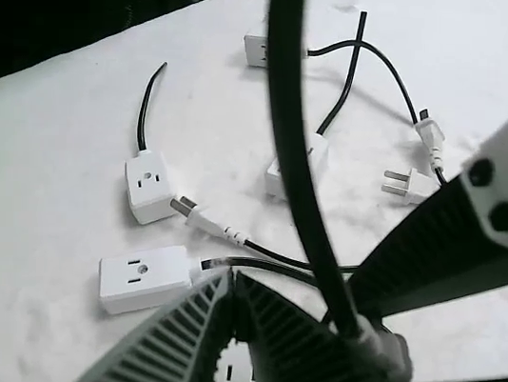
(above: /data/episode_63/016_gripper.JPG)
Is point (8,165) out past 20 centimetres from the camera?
yep
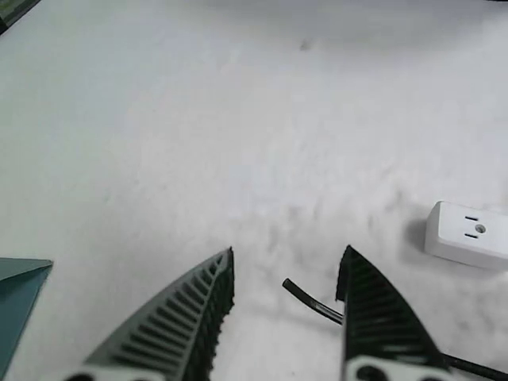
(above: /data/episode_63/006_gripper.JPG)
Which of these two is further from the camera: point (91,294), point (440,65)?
point (440,65)
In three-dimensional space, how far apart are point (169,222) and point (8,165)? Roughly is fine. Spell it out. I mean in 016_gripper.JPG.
seventeen centimetres
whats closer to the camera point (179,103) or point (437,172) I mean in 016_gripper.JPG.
point (437,172)
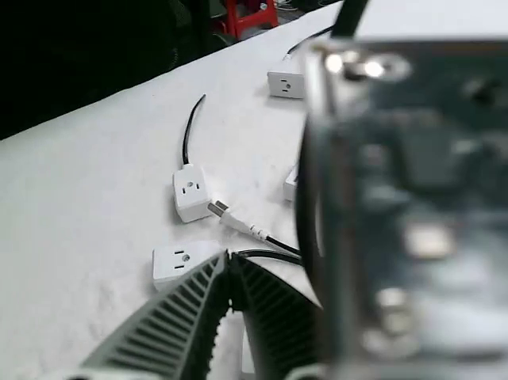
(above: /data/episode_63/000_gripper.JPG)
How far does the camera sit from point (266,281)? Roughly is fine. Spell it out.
eleven centimetres
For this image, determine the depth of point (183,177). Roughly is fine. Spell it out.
thirty-one centimetres
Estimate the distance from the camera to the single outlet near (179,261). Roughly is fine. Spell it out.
twenty-six centimetres
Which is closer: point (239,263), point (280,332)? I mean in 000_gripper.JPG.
point (280,332)
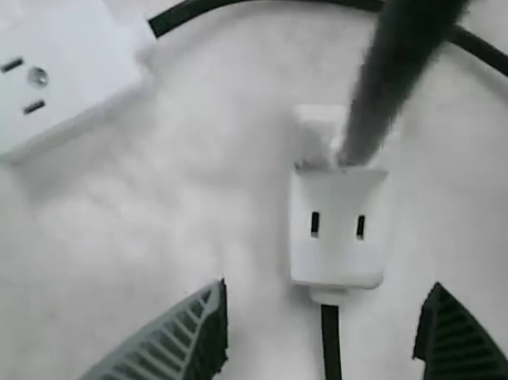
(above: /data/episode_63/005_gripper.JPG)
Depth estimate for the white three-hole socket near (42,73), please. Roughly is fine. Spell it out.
fourteen centimetres
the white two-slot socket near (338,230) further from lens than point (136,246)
nope
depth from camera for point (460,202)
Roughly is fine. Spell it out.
fifteen centimetres
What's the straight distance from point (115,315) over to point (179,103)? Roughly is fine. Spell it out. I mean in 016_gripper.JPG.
nineteen centimetres
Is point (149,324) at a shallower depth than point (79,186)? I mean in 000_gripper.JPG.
yep
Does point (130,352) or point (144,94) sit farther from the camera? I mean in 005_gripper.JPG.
point (144,94)
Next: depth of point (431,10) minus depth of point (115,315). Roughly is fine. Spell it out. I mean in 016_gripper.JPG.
thirteen centimetres
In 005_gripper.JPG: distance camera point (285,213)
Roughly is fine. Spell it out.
fifteen centimetres
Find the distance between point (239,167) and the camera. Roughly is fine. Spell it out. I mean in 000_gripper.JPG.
thirty-four centimetres
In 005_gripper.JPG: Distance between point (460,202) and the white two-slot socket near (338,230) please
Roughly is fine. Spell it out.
four centimetres
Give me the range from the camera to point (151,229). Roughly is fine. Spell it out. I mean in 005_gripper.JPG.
sixteen centimetres
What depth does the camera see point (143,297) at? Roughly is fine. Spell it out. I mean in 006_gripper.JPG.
twenty-three centimetres
